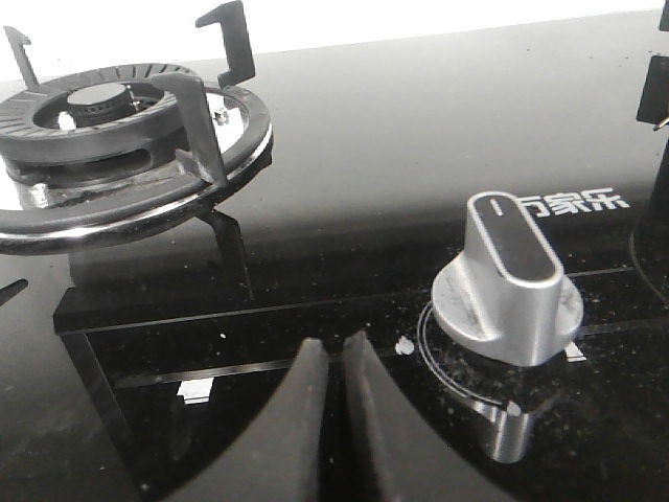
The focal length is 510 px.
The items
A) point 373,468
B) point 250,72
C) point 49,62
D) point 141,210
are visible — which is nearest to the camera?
point 373,468

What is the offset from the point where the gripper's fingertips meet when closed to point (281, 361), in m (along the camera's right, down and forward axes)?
(-0.017, 0.010, 0.054)

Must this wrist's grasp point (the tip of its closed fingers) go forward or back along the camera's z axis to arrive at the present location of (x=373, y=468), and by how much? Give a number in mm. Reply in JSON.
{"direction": "back", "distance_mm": 48}

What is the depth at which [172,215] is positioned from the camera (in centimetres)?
25.5

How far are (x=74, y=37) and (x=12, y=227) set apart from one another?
37.1 cm

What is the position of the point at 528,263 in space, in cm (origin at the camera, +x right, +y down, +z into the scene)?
(4.9, 0.8, 13.1)

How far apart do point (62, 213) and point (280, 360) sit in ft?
0.469

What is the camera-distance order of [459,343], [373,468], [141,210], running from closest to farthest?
[373,468], [459,343], [141,210]

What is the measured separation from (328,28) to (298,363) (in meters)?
0.520

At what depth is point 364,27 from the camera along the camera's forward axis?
0.564m

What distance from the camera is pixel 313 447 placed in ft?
0.239

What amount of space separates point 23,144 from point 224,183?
108 mm

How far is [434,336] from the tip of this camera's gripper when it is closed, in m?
0.062

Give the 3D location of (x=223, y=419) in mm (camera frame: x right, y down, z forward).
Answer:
(-33, 55, 151)

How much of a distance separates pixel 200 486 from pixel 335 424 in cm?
7.1

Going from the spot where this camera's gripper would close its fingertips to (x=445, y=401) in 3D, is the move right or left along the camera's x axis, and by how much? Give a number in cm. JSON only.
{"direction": "right", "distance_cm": 3.2}

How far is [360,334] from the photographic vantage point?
175mm

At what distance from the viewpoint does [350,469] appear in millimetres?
93

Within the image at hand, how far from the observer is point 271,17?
21.35 inches

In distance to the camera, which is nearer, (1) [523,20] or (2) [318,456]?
(2) [318,456]

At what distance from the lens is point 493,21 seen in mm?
578

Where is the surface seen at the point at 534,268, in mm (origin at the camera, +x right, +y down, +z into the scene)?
(50, 10, 129)

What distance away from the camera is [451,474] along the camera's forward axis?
0.067m

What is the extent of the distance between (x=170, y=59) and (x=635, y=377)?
1.745ft

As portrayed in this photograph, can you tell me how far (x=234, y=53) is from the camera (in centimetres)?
34.6

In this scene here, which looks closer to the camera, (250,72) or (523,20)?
(250,72)

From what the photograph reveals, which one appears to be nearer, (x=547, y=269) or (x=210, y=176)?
(x=547, y=269)
